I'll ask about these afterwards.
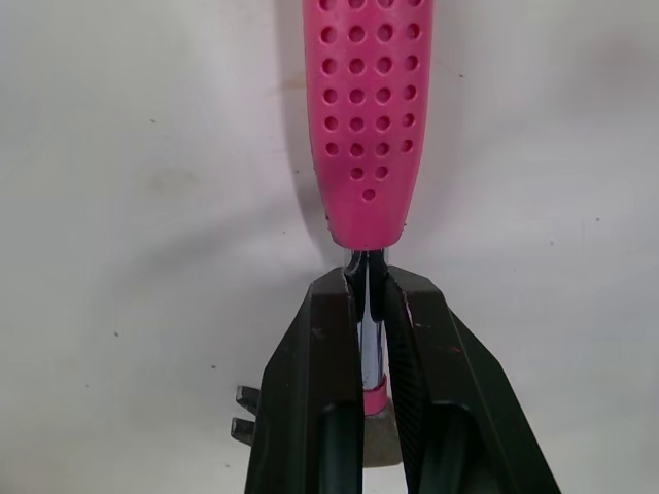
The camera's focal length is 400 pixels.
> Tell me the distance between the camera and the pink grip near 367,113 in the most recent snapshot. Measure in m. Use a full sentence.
The scene depth at the pink grip near 367,113 in the most recent snapshot is 0.073 m.
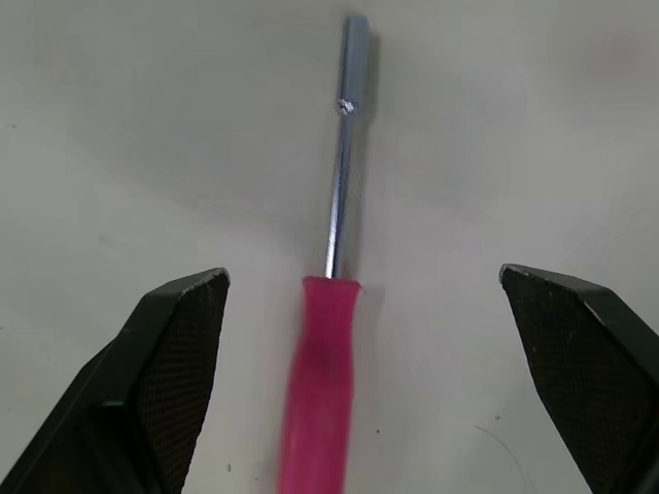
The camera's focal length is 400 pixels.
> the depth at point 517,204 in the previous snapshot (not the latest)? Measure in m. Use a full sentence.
The distance between the lens and point 517,204 in the previous snapshot (not the latest) is 0.102 m.
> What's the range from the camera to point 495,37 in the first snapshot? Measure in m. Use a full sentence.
The distance from the camera to point 495,37 in the first snapshot comes out to 0.085 m.
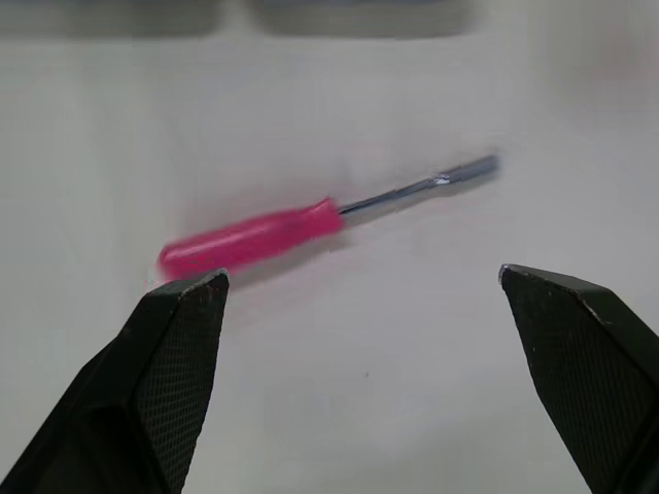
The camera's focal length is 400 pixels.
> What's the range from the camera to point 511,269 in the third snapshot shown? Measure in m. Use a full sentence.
The distance from the camera to point 511,269 in the third snapshot shown is 0.097 m.
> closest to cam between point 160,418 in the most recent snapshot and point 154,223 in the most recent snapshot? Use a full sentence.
Between point 160,418 in the most recent snapshot and point 154,223 in the most recent snapshot, the lens is nearest to point 160,418 in the most recent snapshot.
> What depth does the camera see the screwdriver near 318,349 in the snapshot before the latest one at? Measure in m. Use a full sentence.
The screwdriver near 318,349 in the snapshot before the latest one is at a depth of 0.114 m.
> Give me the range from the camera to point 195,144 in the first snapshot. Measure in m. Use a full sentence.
Relative to the camera, point 195,144 in the first snapshot sits at a depth of 0.092 m.
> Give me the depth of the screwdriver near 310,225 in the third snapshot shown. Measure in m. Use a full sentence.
The range from the camera to the screwdriver near 310,225 in the third snapshot shown is 0.185 m.
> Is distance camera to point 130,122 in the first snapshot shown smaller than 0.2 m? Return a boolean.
true
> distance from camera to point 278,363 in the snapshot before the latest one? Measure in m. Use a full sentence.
The distance between the lens and point 278,363 in the snapshot before the latest one is 0.114 m.
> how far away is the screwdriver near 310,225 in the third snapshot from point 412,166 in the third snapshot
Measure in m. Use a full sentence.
The actual distance between point 412,166 in the third snapshot and the screwdriver near 310,225 in the third snapshot is close to 0.057 m.
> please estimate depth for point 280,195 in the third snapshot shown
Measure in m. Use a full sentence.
The depth of point 280,195 in the third snapshot shown is 0.186 m.
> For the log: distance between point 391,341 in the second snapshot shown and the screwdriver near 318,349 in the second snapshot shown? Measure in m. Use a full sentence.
Measured point to point, point 391,341 in the second snapshot shown and the screwdriver near 318,349 in the second snapshot shown are 0.022 m apart.
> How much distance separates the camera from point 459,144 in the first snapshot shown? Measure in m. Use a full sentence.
The range from the camera to point 459,144 in the first snapshot shown is 0.095 m.
